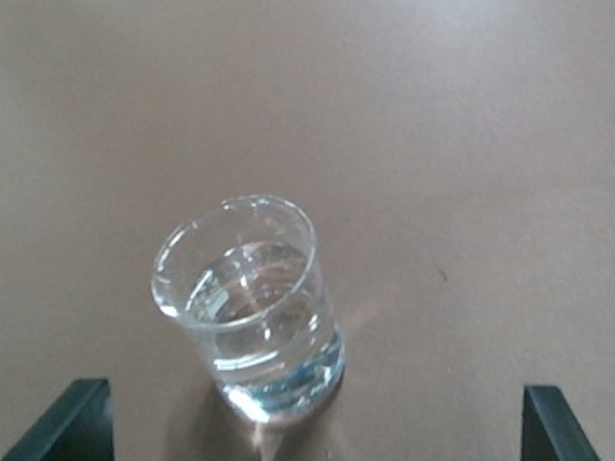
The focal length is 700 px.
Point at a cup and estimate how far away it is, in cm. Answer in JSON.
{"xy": [238, 280], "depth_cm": 22.5}
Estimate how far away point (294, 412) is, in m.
0.224
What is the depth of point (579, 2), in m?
0.373
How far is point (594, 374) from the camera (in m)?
0.220
